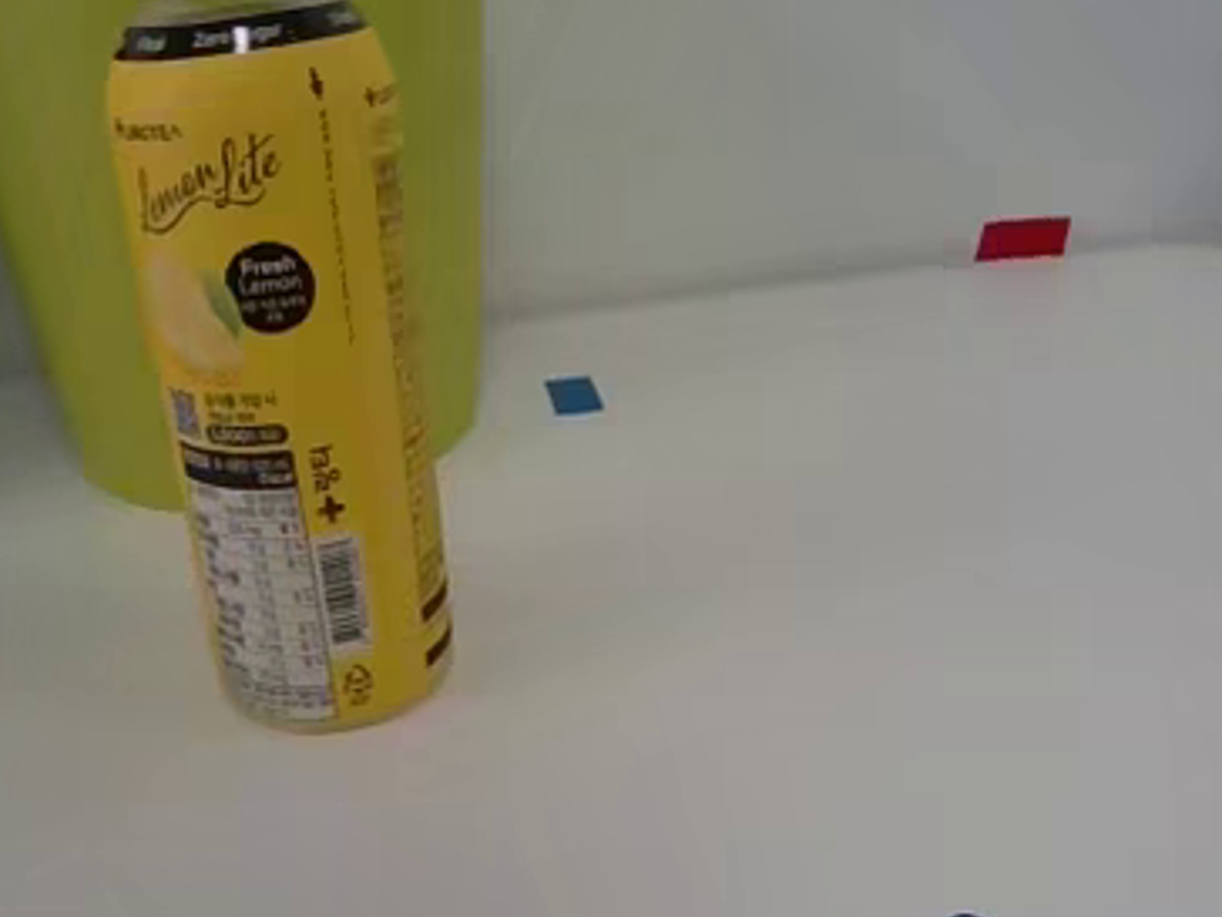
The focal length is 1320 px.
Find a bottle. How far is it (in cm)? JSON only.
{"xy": [256, 149], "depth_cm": 26.4}
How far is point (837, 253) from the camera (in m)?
0.617
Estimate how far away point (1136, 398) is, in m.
0.478
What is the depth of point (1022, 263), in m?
0.620
